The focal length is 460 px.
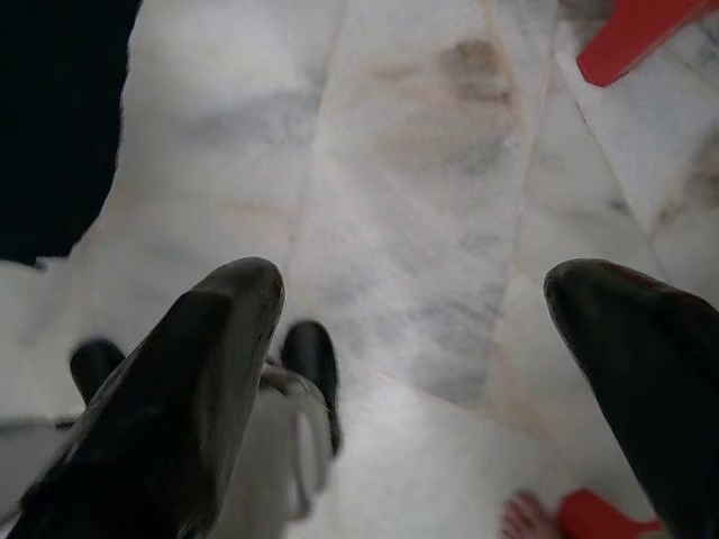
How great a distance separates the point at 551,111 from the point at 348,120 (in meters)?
0.300

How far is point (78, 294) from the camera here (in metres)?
0.591

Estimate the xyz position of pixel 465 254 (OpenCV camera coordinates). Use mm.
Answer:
(148, -16, 632)

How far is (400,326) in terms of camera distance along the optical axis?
0.621 m

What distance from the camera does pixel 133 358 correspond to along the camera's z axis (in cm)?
6.3

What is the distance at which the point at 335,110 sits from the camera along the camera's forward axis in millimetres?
626

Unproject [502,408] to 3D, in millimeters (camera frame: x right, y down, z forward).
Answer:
(200, 200, 630)

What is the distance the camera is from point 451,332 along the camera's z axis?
627 mm

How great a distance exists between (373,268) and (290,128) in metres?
0.225

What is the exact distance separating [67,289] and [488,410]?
1.932 ft

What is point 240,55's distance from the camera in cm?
61.2

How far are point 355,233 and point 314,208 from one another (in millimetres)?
67

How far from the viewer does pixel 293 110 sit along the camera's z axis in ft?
2.038

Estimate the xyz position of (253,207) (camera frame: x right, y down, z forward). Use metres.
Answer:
(-0.146, -0.080, 0.617)

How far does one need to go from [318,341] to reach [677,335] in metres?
0.545

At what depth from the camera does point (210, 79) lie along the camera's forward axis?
60.8cm

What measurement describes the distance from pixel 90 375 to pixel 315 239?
355mm

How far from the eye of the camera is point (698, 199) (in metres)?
0.687
